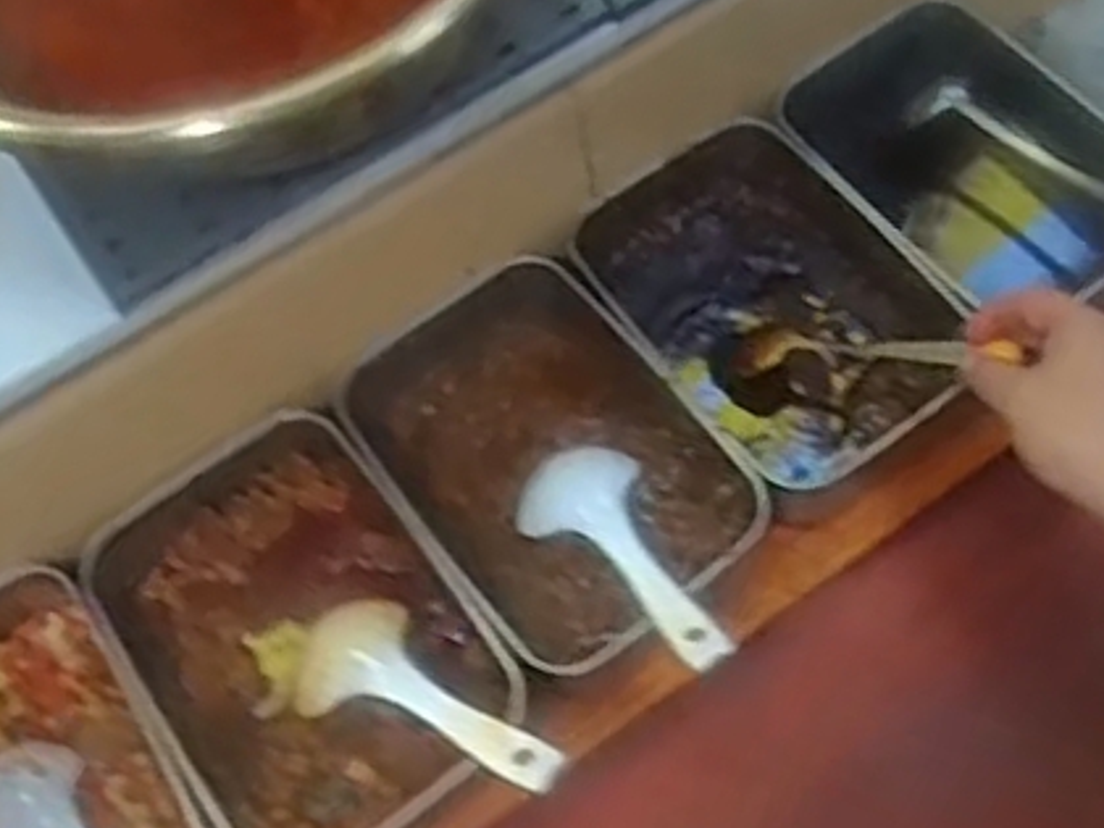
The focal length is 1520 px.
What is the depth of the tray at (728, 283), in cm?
87.4
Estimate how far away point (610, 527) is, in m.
0.745
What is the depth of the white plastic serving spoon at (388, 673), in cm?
72.7
